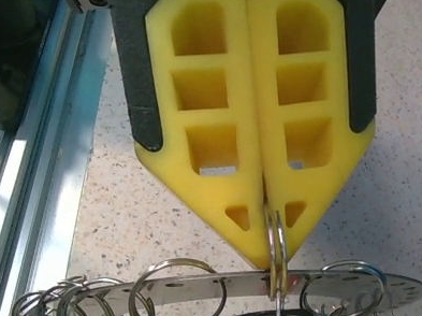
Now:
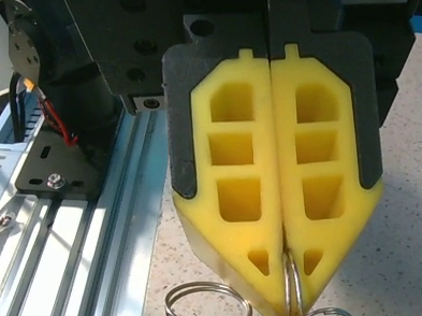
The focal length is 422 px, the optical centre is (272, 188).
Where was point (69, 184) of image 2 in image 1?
out of view
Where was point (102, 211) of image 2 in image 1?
[22, 143]
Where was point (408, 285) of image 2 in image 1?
[350, 235]
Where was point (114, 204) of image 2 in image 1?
[37, 136]
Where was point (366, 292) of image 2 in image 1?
[309, 241]
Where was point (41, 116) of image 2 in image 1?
out of view
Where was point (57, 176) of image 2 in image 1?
out of view
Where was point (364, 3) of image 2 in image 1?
moved
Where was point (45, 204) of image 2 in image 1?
out of view
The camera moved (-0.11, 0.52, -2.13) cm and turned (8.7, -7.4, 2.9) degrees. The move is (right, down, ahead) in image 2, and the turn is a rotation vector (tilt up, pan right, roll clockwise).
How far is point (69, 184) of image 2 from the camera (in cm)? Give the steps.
Same point in image 1: out of view, so can't triangulate
Depth by eye ≈ 36.1 cm
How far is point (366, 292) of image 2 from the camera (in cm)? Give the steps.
Same point in image 1: (309, 241)
Lens distortion: small
Corrected for the turn = (309, 241) rotated by (-8.7, 7.4, -2.9) degrees = (372, 306)
Disparity in y = 306 - 292 = 14 px
Pixels from centre = 306 - 188 = 118 px
Depth = (focal length × move down - pixels from centre × move ahead) / disparity = (422 × 0.52 - 118 × (-2.13)) / 14 = (219.44 - (-251.34)) / 14 = 470.78 / 14 = 33.6 cm
